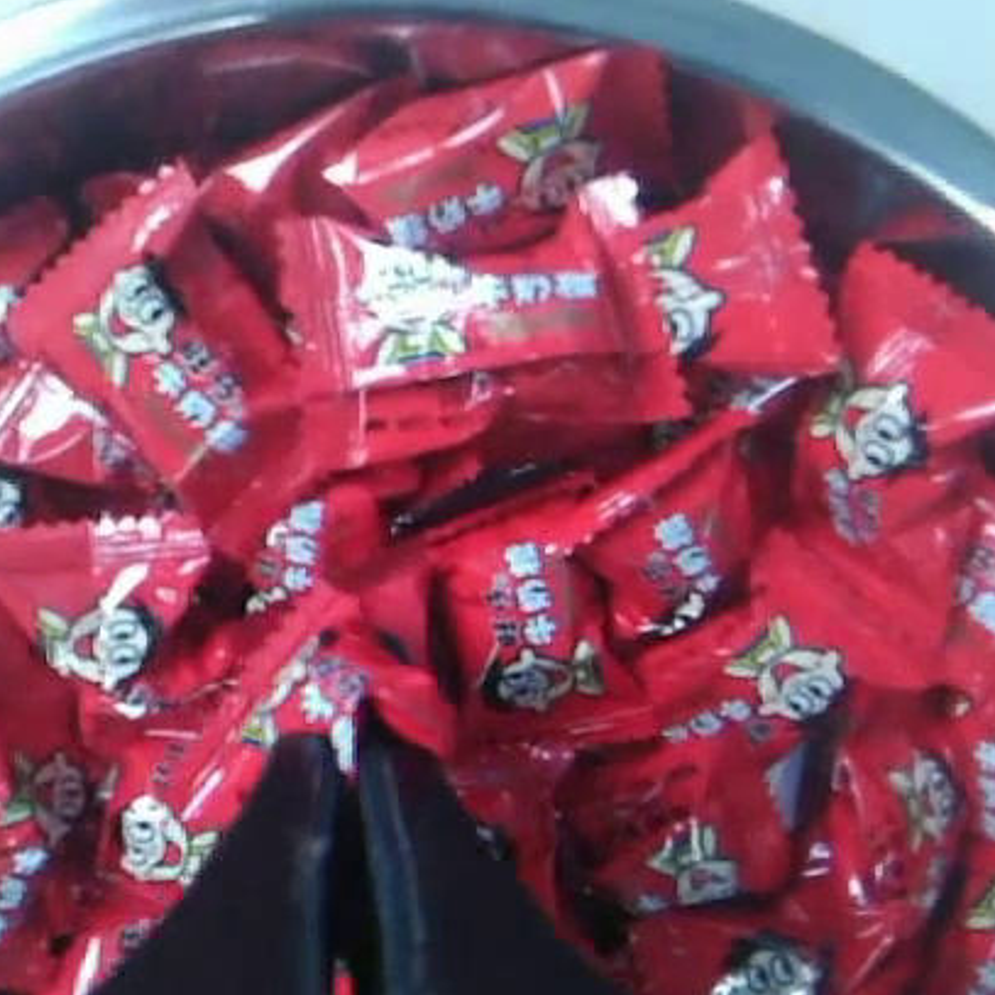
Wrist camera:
Gripper-view vertical move to the steel bowl at (150, 64): Up
L/R of the steel bowl at (150, 64) w.r.t. gripper: Left
the steel bowl at (150, 64) depth (from camera): 0.142 m
